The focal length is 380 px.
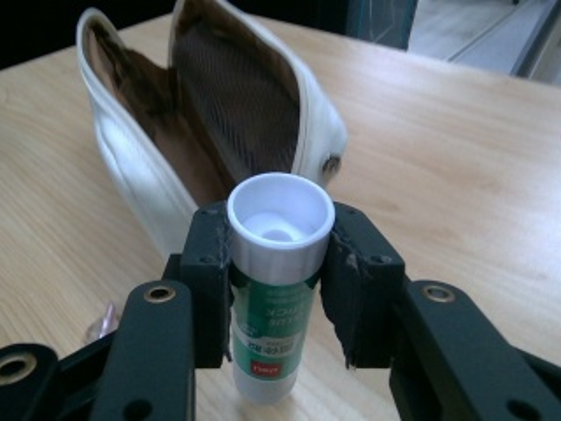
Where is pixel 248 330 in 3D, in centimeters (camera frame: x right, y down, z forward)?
(-0.9, 3.3, 10.5)

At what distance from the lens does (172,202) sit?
0.142 meters

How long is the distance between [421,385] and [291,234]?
0.144 ft

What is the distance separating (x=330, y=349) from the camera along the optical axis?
0.184 meters

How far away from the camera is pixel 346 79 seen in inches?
15.60

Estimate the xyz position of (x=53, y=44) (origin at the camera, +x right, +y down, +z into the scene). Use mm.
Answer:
(-494, -362, 782)

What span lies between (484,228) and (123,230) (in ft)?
0.736

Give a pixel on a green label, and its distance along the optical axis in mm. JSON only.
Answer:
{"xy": [272, 290], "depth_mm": 90}

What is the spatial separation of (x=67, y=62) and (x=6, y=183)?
239 millimetres

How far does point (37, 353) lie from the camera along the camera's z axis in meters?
0.054

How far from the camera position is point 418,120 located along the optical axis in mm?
336

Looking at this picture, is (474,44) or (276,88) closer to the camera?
(276,88)

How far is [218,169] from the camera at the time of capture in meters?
0.283

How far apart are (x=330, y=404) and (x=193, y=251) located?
0.123 metres

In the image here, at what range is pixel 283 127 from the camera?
7.53 inches

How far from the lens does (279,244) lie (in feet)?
0.271

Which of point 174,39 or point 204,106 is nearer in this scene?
point 204,106

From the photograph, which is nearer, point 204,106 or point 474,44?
point 204,106
